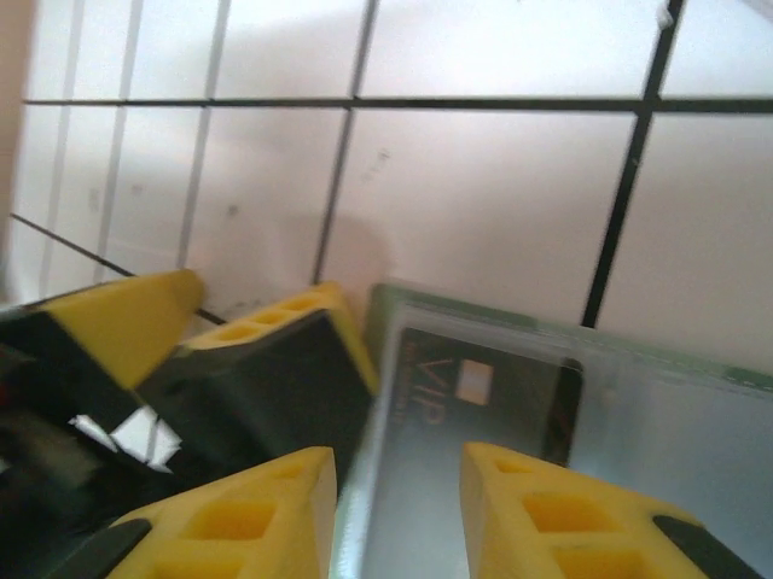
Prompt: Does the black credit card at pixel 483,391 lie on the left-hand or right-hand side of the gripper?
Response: right

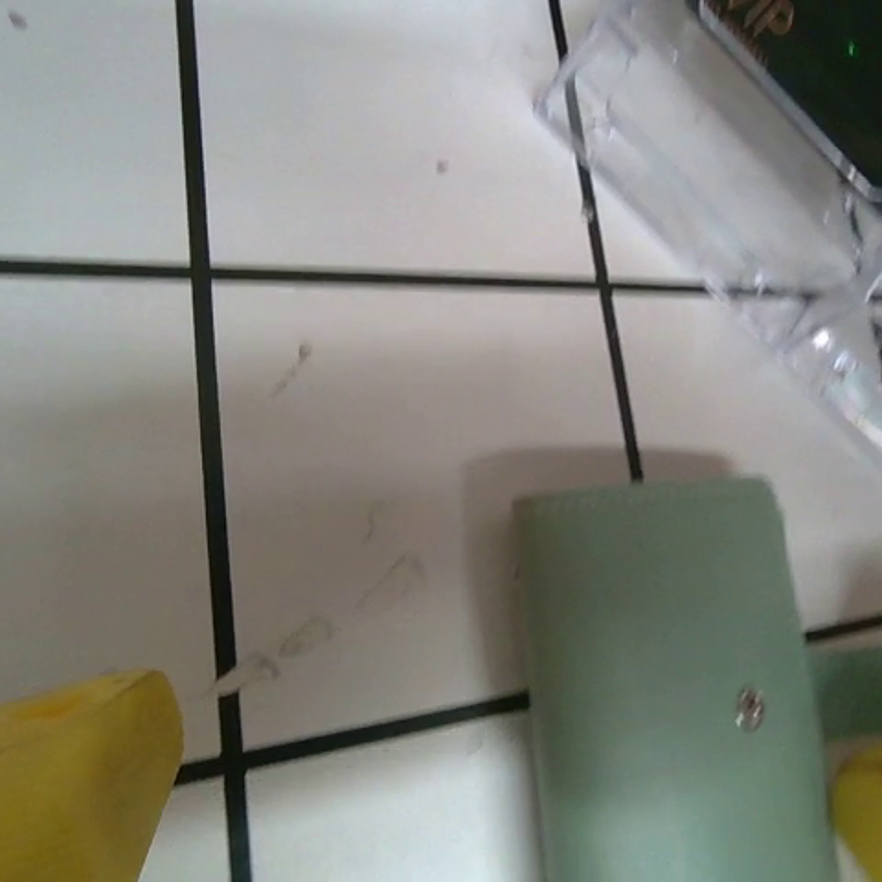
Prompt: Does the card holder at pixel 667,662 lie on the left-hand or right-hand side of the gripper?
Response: right

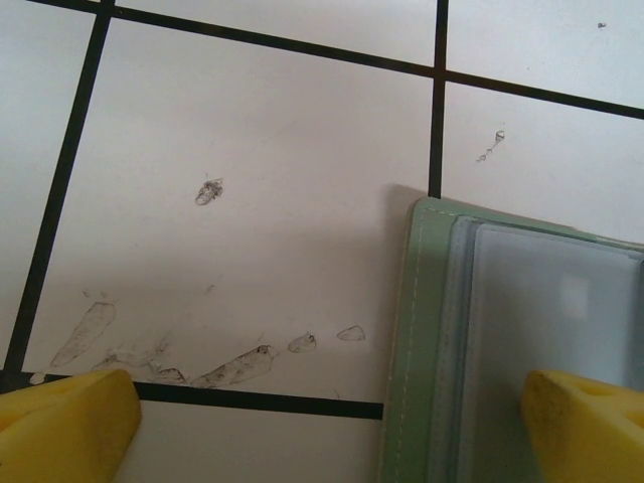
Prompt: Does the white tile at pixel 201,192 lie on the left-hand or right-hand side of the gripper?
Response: left

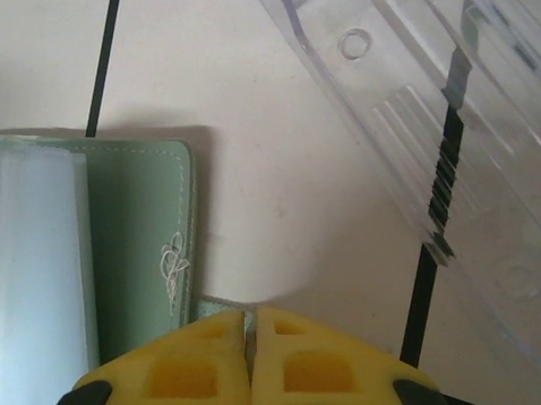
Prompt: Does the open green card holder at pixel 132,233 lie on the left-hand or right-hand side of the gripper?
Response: left

